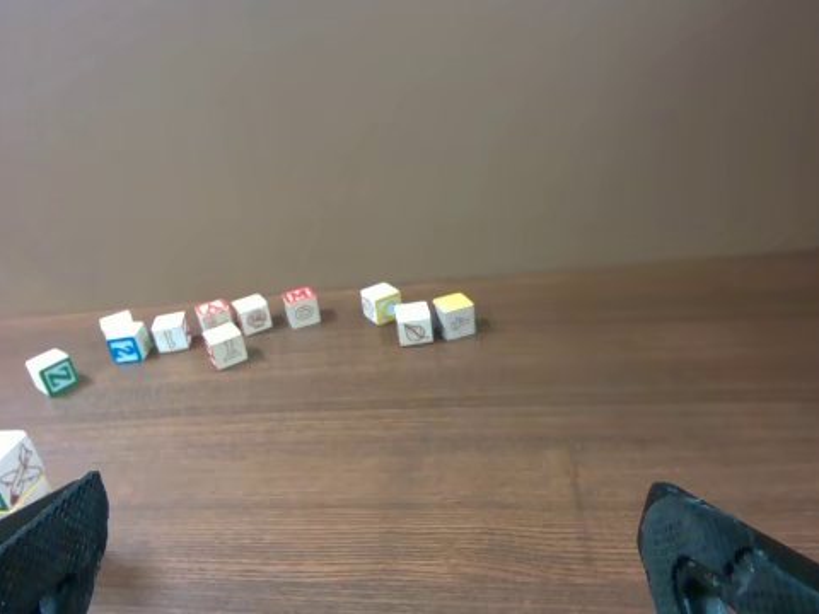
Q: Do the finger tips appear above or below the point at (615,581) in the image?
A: above
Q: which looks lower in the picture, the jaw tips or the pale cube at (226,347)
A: the jaw tips
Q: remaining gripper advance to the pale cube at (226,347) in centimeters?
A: approximately 37.6cm
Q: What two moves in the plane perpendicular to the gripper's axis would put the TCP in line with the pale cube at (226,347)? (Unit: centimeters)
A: left by 13.9cm, then down by 17.6cm
